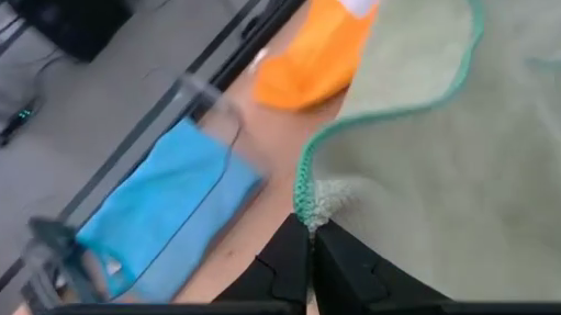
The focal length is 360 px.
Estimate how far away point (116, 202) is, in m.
0.44
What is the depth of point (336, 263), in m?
0.07
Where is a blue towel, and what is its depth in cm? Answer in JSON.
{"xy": [149, 231], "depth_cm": 42.0}
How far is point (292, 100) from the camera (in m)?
0.43
